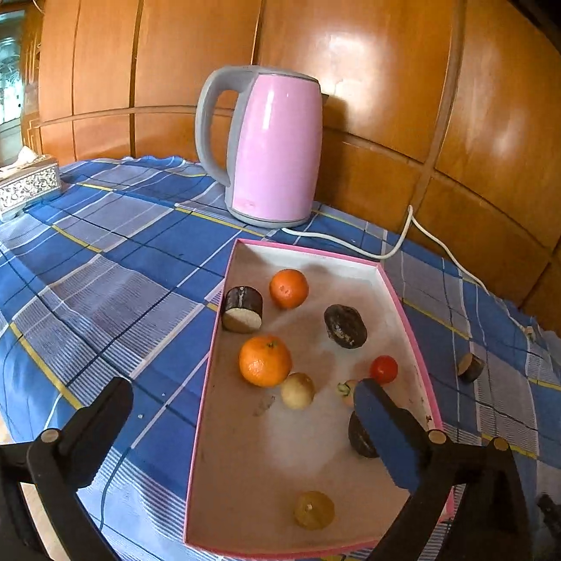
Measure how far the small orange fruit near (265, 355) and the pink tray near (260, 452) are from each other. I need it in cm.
7.0 cm
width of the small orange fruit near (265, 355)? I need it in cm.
3.8 cm
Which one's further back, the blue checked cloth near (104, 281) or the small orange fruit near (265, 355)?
the blue checked cloth
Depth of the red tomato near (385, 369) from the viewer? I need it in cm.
19.8 cm
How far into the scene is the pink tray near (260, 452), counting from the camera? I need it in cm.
16.0 cm
